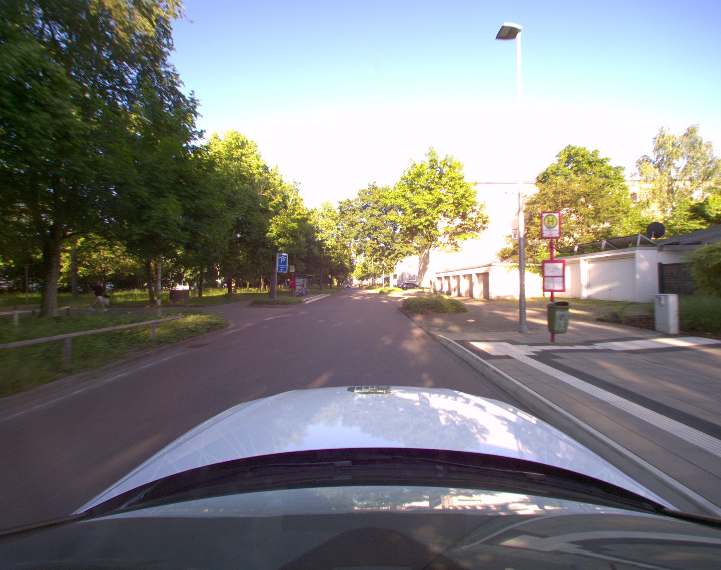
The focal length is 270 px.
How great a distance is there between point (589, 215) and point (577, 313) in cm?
1551

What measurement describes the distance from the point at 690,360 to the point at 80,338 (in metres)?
12.3

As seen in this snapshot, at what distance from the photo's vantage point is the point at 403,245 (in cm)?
4008

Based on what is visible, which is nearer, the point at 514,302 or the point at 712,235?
the point at 712,235

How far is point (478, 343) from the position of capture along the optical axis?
6.63 metres

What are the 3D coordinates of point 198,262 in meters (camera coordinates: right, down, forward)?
(-12.61, -1.54, 20.35)

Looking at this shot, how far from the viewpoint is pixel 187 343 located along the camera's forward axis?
25.3ft

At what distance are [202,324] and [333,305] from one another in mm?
11853

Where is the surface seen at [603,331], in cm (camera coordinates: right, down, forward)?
(652, 129, 740)

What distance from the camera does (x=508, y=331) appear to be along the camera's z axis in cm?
817

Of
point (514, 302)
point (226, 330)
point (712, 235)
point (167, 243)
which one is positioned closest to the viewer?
point (167, 243)

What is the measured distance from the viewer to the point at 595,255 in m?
14.3

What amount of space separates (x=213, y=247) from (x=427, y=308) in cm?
952

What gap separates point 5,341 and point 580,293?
2212 centimetres

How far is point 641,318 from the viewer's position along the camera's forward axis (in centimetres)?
807

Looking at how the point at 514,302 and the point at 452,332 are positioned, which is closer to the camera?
the point at 452,332

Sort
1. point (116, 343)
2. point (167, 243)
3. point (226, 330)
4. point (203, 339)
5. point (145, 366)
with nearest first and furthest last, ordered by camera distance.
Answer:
point (145, 366), point (116, 343), point (167, 243), point (203, 339), point (226, 330)

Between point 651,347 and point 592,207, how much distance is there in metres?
24.8

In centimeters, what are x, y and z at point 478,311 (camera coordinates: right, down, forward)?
(541, 133, 1297)

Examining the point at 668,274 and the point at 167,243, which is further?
the point at 668,274

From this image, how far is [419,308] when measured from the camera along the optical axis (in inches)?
512

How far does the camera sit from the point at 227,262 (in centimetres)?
2050

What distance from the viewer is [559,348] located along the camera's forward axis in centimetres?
597
